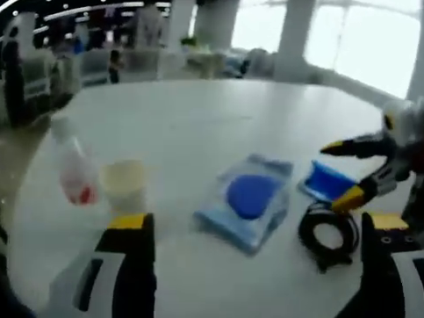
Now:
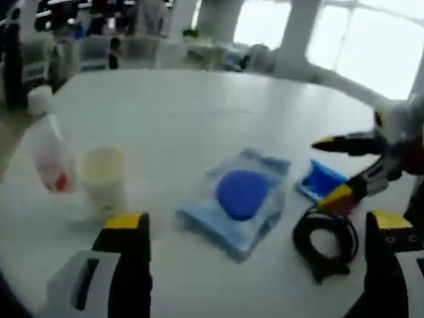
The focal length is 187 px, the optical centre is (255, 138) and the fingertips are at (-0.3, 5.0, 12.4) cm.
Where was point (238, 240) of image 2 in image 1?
[248, 236]
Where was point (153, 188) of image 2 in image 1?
[168, 194]
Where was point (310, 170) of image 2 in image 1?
[312, 171]
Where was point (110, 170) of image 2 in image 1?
[129, 181]
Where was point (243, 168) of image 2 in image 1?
[250, 172]
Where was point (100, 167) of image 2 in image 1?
[121, 179]
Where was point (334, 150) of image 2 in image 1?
[343, 154]
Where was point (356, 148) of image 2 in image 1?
[365, 151]
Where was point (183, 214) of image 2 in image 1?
[200, 216]
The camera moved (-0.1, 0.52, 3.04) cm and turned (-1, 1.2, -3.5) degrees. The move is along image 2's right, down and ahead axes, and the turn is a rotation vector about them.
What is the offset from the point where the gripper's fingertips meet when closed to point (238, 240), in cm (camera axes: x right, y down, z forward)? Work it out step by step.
Same point in image 1: (248, 236)
Lens distortion: too large to triangulate
Depth: about 21.3 cm
Right of the camera: about -2.2 cm
Down from the camera: about 13.1 cm
From the fingertips = (right, down, depth) - fingertips = (-2.2, 13.1, 21.3) - (-0.3, 5.0, 12.4) = (-1.9, 8.1, 8.9) cm
If I closed now, would that point be between the fingertips? no
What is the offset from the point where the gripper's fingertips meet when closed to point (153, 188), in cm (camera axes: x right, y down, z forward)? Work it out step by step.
Same point in image 1: (168, 194)
Lens distortion: too large to triangulate
Depth: about 25.4 cm
Right of the camera: about -16.0 cm
Down from the camera: about 7.9 cm
From the fingertips = (right, down, depth) - fingertips = (-16.0, 7.9, 25.4) - (-0.3, 5.0, 12.4) = (-15.7, 2.9, 13.0) cm
If I closed now, would that point be between the fingertips? no
